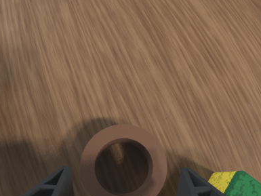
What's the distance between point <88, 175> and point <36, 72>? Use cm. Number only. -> 8.6
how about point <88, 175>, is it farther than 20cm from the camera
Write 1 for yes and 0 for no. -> 0
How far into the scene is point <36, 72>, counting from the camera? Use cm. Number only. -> 15.4
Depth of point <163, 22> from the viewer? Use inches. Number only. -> 6.8
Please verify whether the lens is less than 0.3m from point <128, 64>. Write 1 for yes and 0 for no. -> 1
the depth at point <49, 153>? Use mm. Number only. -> 136
